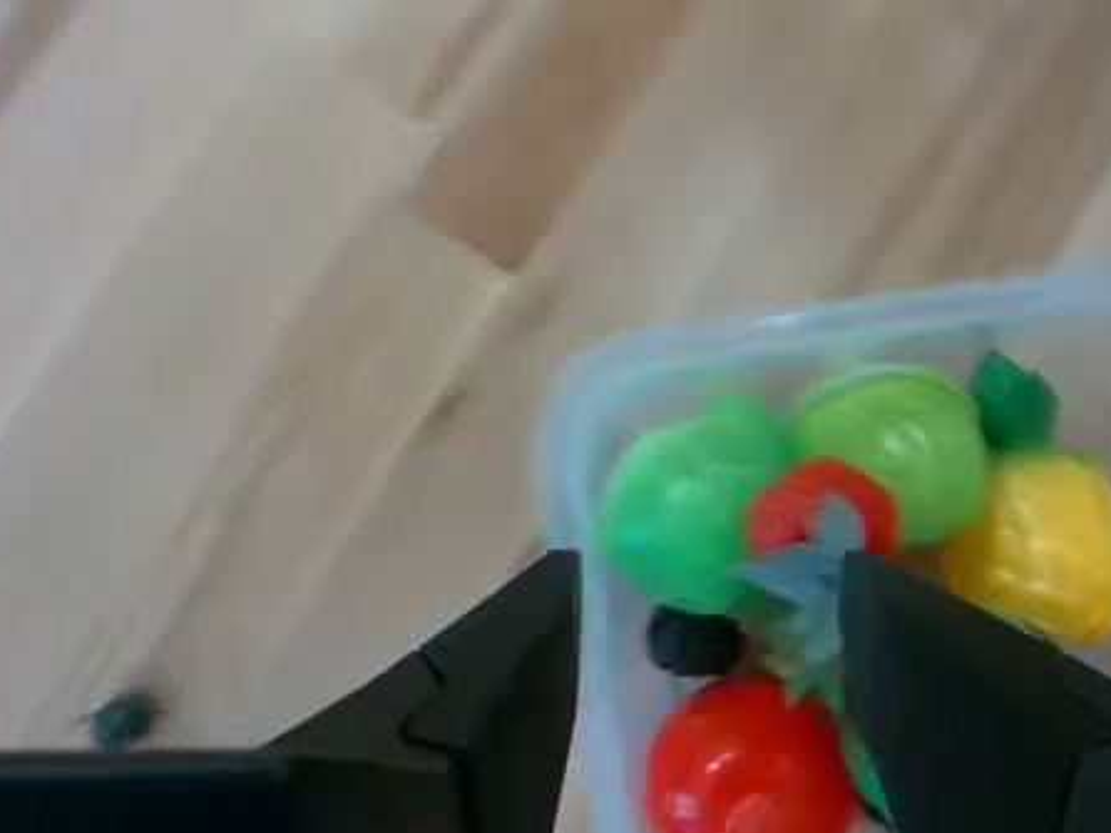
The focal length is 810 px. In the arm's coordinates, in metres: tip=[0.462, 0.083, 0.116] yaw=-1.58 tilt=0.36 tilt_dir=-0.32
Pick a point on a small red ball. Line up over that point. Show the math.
Small red ball: at (749, 777)
Spot straight below the gripper: (658, 531)
Gap right in the image ≈ 0.024 m
Gap up in the image ≈ -0.061 m
Image right, in the arm's axes = (cos(yaw), sin(yaw)) = (cos(-1.58), sin(-1.58)) = (-0.009, -1.000)
Image up, in the arm's axes = (-sin(yaw), cos(yaw)) = (1.000, -0.009)
Move = gap right × image right + gap up × image up = 0.024 × (-0.009, -1.000) + (-0.061) × (1.000, -0.009) = (-0.061, -0.023) m
Target = tip + move = (0.462, 0.083) + (-0.061, -0.023) = (0.401, 0.060) m
Length of the move = √((-0.061)² + (-0.023)²) = 0.065 m
Lined up before the move (within 0.02 m)? 0.065 ≥ 0.02, so no
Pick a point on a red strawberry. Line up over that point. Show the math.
Red strawberry: at (786, 506)
Spot straight below the gripper: (658, 531)
Gap right in the image ≈ 0.026 m
Gap up in the image ≈ 0.007 m
Image right, in the arm's axes = (cos(yaw), sin(yaw)) = (cos(-1.58), sin(-1.58)) = (-0.009, -1.000)
Image up, in the arm's axes = (-sin(yaw), cos(yaw)) = (1.000, -0.009)
Move = gap right × image right + gap up × image up = 0.026 × (-0.009, -1.000) + 0.007 × (1.000, -0.009) = (0.007, -0.026) m
Target = tip + move = (0.462, 0.083) + (0.007, -0.026) = (0.469, 0.057) m
Length of the move = √(0.007² + (-0.026)²) = 0.027 m
Lined up before the move (within 0.02 m)? 0.027 ≥ 0.02, so no
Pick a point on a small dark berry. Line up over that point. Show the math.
Small dark berry: at (692, 642)
Spot straight below the gripper: (658, 531)
Gap right in the image ≈ 0.012 m
Gap up in the image ≈ -0.033 m
Image right, in the arm's axes = (cos(yaw), sin(yaw)) = (cos(-1.58), sin(-1.58)) = (-0.009, -1.000)
Image up, in the arm's axes = (-sin(yaw), cos(yaw)) = (1.000, -0.009)
Move = gap right × image right + gap up × image up = 0.012 × (-0.009, -1.000) + (-0.033) × (1.000, -0.009) = (-0.033, -0.012) m
Target = tip + move = (0.462, 0.083) + (-0.033, -0.012) = (0.429, 0.071) m
Length of the move = √((-0.033)² + (-0.012)²) = 0.035 m
Lined up before the move (within 0.02 m)? 0.035 ≥ 0.02, so no
